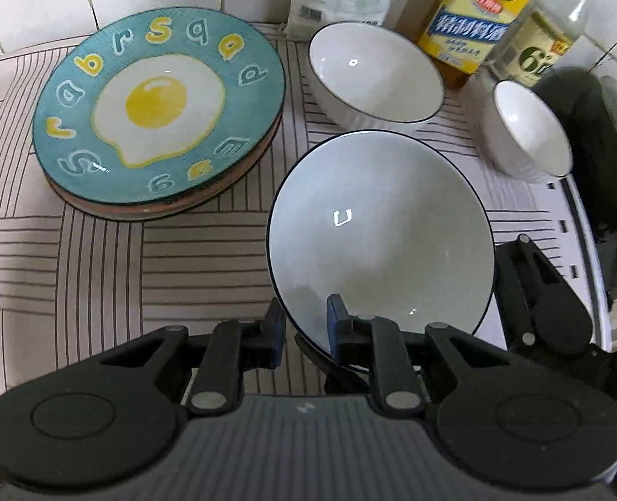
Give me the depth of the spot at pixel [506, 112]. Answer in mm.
roughly 296mm
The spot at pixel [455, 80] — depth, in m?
roughly 0.314m
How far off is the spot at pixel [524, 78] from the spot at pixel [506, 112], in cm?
roughly 6.8cm
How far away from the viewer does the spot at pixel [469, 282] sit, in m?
roughly 0.160m
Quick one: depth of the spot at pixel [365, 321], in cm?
roughly 10.5cm
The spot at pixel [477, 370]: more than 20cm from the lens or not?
no
